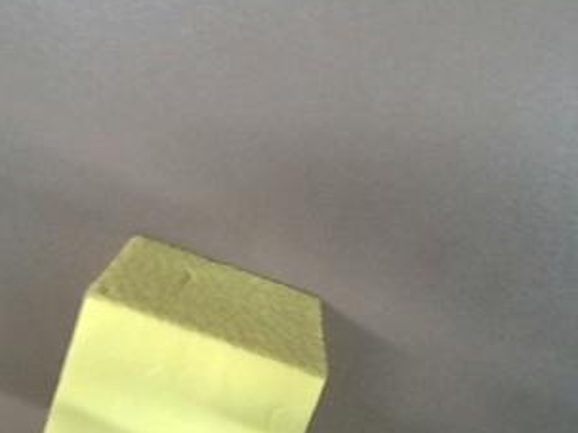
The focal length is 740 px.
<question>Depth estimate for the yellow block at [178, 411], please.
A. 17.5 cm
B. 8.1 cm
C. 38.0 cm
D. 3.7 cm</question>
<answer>A</answer>
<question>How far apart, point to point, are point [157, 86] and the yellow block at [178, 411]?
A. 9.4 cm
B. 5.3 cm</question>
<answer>A</answer>
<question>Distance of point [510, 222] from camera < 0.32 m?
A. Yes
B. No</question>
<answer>A</answer>
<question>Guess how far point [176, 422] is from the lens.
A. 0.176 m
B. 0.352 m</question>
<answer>A</answer>
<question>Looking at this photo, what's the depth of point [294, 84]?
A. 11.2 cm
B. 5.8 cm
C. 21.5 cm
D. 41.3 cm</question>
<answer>C</answer>
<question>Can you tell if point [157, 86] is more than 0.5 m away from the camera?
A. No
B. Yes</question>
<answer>A</answer>
